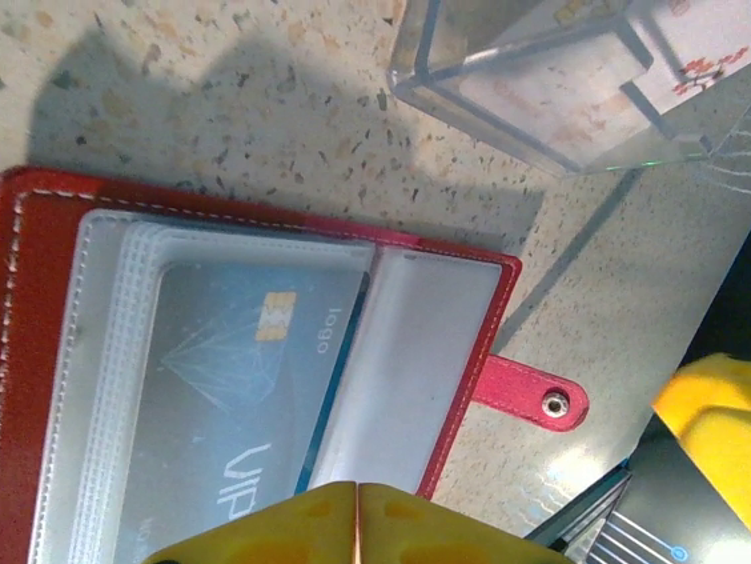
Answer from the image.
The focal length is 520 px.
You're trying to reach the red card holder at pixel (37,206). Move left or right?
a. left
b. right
a.
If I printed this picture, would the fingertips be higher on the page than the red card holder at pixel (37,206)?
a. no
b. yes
a.
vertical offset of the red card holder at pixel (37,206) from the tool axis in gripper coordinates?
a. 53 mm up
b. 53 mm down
a.
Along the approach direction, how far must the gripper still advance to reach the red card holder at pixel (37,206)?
6 mm
